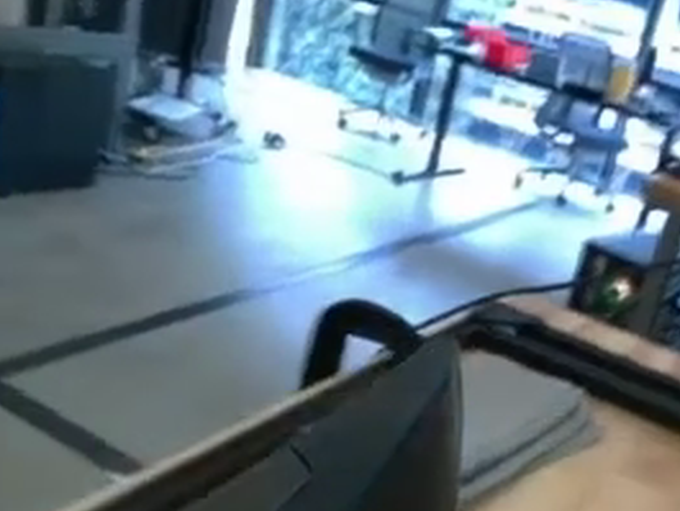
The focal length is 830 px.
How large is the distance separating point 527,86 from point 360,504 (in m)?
4.855

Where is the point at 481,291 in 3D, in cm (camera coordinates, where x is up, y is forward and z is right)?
(-14.7, 336.9, 58.0)

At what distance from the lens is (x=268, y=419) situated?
577mm

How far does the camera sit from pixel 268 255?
11.152 feet

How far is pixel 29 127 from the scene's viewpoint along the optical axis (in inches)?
136.13

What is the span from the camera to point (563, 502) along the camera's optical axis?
0.566m

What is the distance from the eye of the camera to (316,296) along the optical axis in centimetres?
309.0

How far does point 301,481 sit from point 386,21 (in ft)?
17.064

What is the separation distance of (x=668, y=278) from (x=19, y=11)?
115.14 inches

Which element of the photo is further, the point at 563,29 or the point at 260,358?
the point at 563,29

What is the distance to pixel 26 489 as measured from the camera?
185.5 cm

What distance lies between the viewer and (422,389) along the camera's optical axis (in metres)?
0.089

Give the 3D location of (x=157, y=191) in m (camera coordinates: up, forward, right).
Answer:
(0.284, 3.875, -0.763)

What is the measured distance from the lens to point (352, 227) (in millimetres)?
3921

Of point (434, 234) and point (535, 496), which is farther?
point (434, 234)

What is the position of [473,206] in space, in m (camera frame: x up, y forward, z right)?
(0.275, 4.644, 0.757)

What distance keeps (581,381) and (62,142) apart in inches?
124.51

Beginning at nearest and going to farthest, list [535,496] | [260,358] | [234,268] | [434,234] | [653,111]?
1. [535,496]
2. [260,358]
3. [234,268]
4. [434,234]
5. [653,111]

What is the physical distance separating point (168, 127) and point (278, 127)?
90.3 cm

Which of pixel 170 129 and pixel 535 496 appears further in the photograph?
pixel 170 129

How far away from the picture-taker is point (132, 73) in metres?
3.968

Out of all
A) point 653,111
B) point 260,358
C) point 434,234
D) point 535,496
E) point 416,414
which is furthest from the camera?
point 653,111

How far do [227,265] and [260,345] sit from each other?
2.036 ft
